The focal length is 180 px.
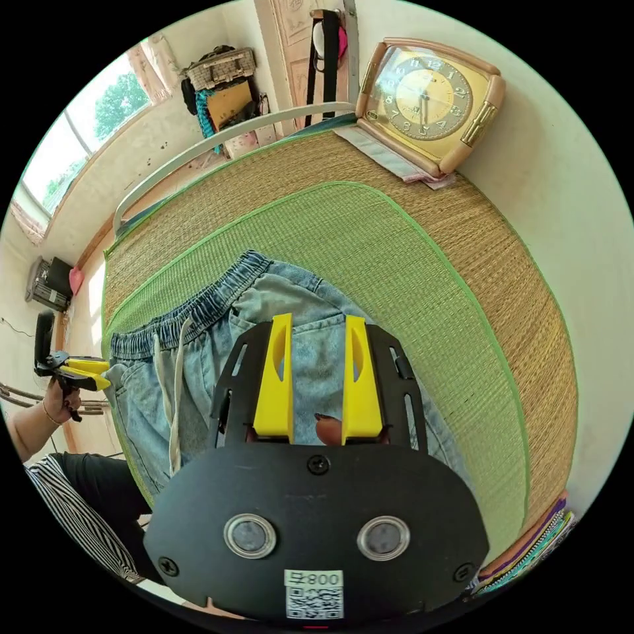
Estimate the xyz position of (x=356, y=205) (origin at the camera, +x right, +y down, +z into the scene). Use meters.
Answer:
(0.045, -0.144, 0.201)

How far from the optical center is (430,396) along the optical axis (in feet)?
0.467

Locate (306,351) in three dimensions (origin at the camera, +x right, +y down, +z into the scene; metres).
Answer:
(-0.011, 0.025, 0.154)

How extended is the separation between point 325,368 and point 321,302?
0.058 metres

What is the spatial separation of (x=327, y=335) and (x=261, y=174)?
10.95 inches

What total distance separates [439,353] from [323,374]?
0.366 feet

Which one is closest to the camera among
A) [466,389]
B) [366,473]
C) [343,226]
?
[366,473]

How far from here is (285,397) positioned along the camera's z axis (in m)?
0.068

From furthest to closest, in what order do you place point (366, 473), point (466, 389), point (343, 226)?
point (343, 226) > point (466, 389) > point (366, 473)

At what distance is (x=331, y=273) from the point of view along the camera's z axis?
7.05 inches

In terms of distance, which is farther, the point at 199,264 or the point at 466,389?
the point at 199,264

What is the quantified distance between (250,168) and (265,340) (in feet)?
1.072

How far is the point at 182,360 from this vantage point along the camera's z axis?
156 mm

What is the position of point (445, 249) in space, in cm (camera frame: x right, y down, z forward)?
(14.7, -8.5, 17.8)

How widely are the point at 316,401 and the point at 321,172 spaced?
299mm

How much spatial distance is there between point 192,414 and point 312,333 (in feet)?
0.487

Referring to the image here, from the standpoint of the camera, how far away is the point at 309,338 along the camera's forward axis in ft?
0.518

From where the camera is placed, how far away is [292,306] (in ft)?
0.546

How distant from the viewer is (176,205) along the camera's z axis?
237 millimetres

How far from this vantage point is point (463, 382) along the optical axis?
14.3 centimetres

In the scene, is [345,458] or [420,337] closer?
[345,458]

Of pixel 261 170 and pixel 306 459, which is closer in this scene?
pixel 306 459

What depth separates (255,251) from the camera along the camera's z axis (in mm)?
181
